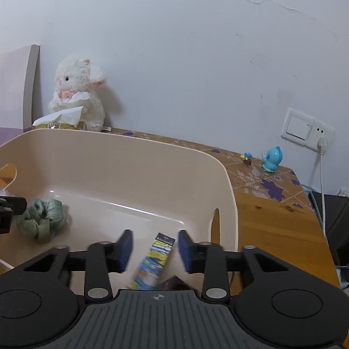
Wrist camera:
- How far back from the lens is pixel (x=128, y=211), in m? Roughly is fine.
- 0.30 m
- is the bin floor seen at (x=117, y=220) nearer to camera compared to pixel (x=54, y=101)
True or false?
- true
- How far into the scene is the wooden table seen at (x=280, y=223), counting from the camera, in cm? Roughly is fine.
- 34 cm
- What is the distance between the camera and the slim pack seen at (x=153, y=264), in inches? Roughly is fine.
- 8 in
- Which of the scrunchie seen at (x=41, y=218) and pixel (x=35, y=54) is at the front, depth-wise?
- the scrunchie seen at (x=41, y=218)
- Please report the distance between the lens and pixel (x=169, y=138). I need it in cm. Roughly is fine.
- 57 cm
